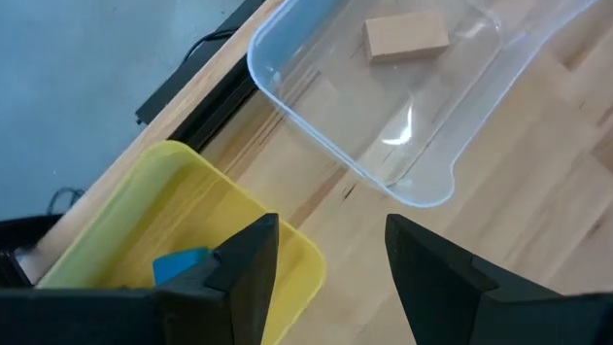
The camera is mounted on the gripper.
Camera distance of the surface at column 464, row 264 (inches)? That's 2.8 in.
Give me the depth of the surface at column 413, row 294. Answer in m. The surface at column 413, row 294 sits about 0.086 m away.
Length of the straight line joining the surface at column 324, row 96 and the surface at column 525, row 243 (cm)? 19.6 cm or so.
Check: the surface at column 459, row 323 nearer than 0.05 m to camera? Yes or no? no
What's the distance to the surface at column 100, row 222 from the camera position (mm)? 181 mm.
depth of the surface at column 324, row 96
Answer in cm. 24.9 cm or so.
